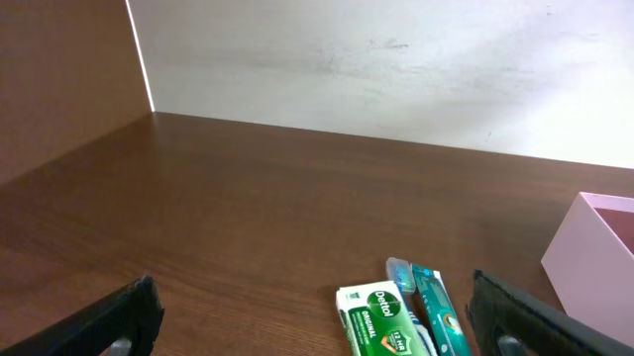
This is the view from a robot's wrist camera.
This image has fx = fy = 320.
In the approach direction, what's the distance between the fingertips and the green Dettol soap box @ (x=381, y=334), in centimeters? 9.4 centimeters.
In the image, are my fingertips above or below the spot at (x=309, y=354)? Above.
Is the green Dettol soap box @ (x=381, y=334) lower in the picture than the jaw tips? Yes.
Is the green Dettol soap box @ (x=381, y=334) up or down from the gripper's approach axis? Down.
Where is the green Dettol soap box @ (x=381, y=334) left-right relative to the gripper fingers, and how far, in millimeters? Right 49 millimeters.
